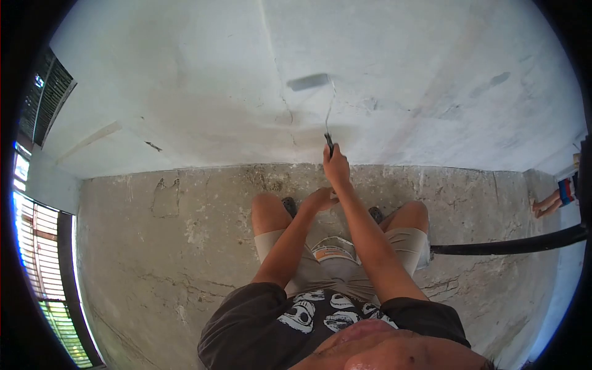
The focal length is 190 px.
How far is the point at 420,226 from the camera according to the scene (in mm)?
519

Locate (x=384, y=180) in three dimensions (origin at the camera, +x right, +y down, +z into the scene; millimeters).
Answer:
(511, -15, 1129)

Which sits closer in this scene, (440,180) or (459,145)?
(459,145)

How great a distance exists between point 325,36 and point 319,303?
0.627 metres

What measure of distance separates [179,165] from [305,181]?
3.030ft

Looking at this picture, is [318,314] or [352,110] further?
[352,110]

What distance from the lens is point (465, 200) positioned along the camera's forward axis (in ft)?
3.461

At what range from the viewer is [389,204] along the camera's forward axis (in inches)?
42.63

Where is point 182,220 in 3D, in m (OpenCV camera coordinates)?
(-0.822, 0.251, 1.072)

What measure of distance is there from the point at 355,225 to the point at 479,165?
1.470 meters

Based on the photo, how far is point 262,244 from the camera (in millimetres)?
546

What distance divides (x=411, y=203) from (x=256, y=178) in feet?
2.867

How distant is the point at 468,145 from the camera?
0.814 m

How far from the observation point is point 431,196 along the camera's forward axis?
1077 millimetres

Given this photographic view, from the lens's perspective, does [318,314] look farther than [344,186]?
No

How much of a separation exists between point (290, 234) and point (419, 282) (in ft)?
3.508

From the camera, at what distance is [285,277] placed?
1.478ft

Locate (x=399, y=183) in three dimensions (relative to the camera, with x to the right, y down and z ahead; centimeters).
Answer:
(61.5, 0.0, 111.4)

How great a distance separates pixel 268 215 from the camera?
530 millimetres

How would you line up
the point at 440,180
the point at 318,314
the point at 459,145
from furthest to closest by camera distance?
the point at 440,180 → the point at 459,145 → the point at 318,314

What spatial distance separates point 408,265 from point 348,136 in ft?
1.976

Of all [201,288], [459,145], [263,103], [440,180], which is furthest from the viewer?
[440,180]

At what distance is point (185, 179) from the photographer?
3.814ft
